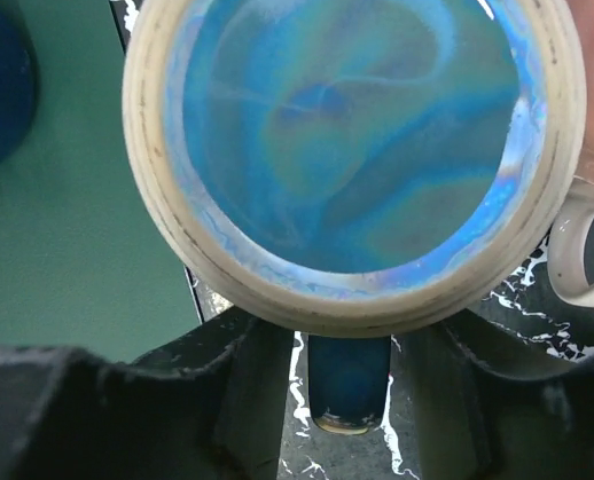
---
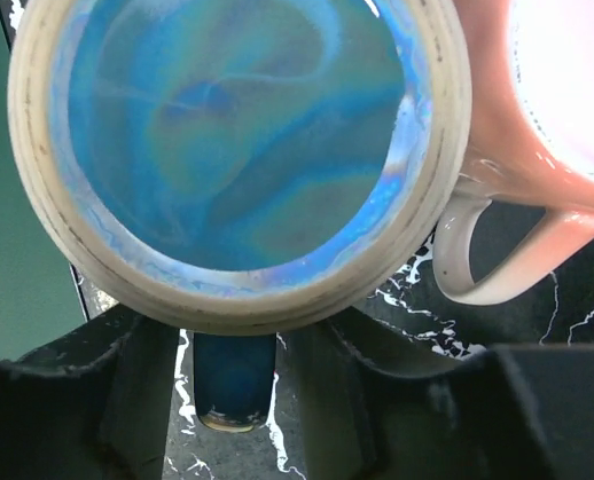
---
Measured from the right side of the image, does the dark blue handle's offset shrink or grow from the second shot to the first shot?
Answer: Shrink.
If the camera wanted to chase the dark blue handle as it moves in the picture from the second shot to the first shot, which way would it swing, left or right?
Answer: Right.
